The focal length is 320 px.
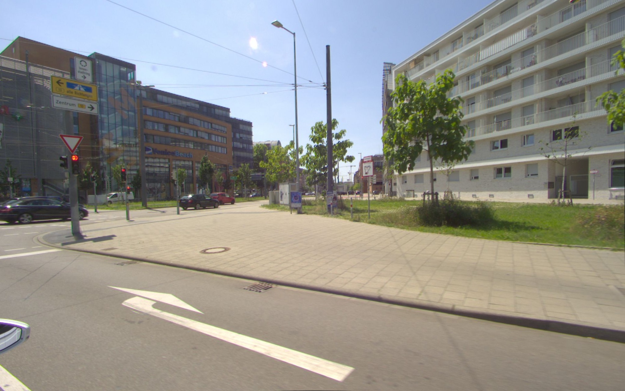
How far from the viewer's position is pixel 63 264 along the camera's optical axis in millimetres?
7427

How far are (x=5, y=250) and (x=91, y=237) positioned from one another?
2.44m

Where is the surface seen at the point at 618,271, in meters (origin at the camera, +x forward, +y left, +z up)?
(5.49, -5.24, -1.16)

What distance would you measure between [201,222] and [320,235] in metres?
7.59

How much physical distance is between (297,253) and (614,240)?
7.53 metres

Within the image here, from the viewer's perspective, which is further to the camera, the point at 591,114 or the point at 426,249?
the point at 591,114

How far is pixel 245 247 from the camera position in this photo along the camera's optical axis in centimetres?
853

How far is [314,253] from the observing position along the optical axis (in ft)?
25.1

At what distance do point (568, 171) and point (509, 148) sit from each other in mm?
5723

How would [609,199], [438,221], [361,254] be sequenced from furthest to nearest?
[609,199]
[438,221]
[361,254]

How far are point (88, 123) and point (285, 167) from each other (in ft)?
194

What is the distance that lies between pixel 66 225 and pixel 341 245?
16165 millimetres

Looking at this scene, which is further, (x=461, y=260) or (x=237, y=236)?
(x=237, y=236)

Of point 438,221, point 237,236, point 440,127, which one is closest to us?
point 237,236

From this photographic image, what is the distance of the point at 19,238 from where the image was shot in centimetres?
1196

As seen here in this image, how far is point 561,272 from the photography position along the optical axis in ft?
18.2

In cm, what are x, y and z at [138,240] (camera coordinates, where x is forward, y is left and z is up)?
(1034, 563, -122)

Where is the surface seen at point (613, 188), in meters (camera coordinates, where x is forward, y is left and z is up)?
(26.68, -25.07, 1.05)

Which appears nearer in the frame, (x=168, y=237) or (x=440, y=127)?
(x=168, y=237)

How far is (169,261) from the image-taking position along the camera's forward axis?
290 inches

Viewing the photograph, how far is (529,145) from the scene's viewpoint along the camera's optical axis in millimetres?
32916

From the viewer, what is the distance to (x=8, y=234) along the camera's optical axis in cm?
1330

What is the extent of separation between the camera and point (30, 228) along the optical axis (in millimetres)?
15387
